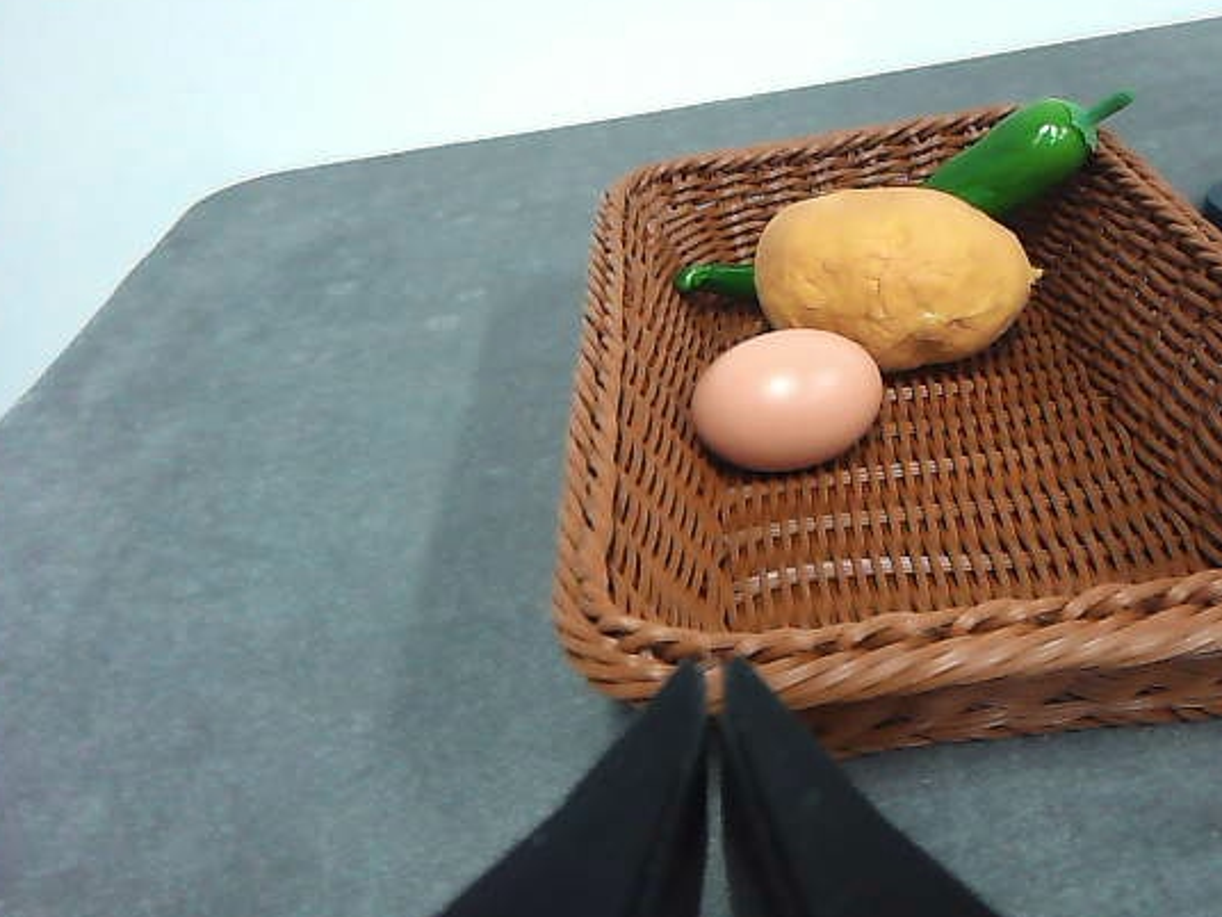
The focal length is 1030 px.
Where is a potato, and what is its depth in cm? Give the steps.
Pixel: (897, 272)
Endpoints: (770, 224), (1014, 320)
Apparent size = sqrt((1014 - 770)^2 + (320 - 224)^2) = 262 px
True size ≈ 8.9 cm
Depth = focal length * true size / apparent size = 1030 * 8.9 / 262 = 35.0 cm
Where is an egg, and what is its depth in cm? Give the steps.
Pixel: (787, 398)
Endpoints: (693, 424), (881, 377)
Apparent size = sqrt((881 - 693)^2 + (424 - 377)^2) = 194 px
True size ≈ 6.0 cm
Depth = focal length * true size / apparent size = 1030 * 6.0 / 194 = 31.9 cm
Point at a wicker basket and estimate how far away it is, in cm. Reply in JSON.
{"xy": [655, 580], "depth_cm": 25.6}
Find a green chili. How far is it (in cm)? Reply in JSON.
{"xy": [1006, 153], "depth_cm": 38.2}
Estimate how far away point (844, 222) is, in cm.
34.6
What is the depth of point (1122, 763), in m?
0.242
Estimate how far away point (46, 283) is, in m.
0.718
